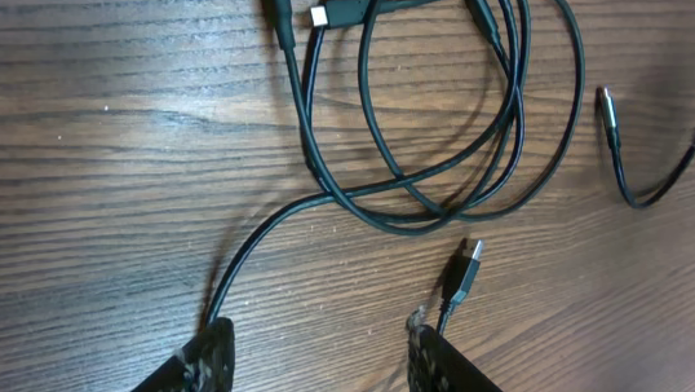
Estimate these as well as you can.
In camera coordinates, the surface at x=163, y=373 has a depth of 66 mm.
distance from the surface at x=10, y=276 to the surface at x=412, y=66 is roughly 198 mm
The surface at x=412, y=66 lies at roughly 217 mm from the camera.
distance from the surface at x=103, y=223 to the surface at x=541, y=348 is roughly 320 mm
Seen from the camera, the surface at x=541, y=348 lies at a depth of 332 mm.
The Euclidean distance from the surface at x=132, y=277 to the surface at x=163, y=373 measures 123 mm.
